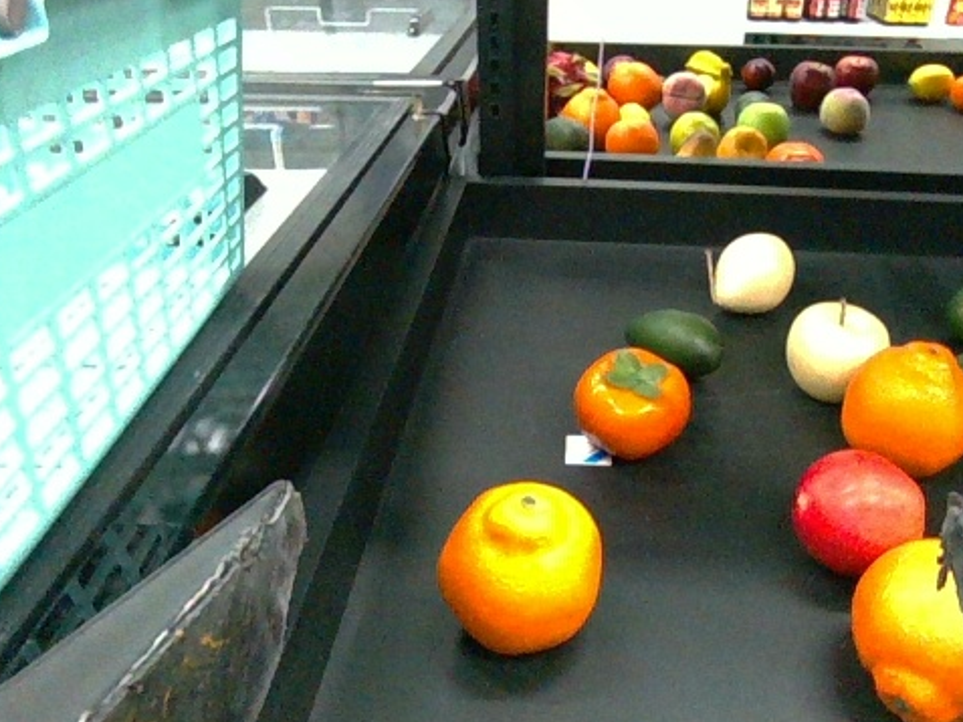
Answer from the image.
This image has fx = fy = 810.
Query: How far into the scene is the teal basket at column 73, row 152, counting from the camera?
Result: Around 12.4 in
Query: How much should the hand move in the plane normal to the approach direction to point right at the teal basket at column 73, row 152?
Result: 7.8 in to the left, 0.9 in down
